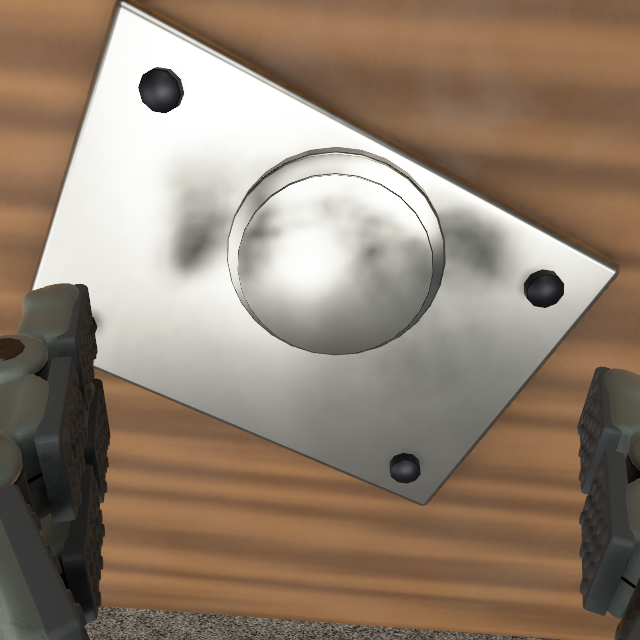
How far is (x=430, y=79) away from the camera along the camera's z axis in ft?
0.560

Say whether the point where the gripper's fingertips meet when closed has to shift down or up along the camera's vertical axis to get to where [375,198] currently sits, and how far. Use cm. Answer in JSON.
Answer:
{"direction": "up", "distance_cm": 4.9}

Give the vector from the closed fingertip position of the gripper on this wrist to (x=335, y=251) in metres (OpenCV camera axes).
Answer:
(-0.001, -0.035, 0.030)

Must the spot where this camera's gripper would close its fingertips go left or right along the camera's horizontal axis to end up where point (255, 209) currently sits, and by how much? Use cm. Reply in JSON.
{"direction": "left", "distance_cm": 2.4}

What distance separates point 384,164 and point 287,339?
6.2cm

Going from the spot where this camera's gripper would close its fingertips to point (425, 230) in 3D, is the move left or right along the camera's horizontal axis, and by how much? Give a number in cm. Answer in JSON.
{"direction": "right", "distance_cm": 2.5}

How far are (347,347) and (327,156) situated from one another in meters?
0.060

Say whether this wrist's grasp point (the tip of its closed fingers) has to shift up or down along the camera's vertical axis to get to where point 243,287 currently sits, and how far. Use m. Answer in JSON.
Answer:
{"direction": "up", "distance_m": 0.025}

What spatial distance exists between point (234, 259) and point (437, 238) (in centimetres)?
6.2

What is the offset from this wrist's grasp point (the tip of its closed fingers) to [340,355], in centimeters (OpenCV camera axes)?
(0.2, -0.3, 6.2)

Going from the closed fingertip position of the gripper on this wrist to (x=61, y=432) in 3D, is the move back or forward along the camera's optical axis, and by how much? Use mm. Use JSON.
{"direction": "back", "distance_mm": 54}

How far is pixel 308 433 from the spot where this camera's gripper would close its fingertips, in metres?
0.084

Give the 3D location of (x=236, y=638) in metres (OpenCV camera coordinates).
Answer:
(-0.212, 0.810, 1.508)

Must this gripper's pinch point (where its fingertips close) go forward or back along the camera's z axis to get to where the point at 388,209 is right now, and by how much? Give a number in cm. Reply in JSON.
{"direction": "forward", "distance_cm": 2.3}

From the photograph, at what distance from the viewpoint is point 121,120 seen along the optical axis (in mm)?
172

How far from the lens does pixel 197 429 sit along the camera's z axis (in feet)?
0.773

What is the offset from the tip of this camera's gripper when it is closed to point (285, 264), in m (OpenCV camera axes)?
(-0.015, -0.032, 0.032)

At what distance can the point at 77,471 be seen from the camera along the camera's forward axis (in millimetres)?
100

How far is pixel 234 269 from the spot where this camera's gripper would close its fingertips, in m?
0.061

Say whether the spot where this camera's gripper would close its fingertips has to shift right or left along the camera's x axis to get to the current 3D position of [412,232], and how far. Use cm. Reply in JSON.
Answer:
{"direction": "right", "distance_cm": 2.1}
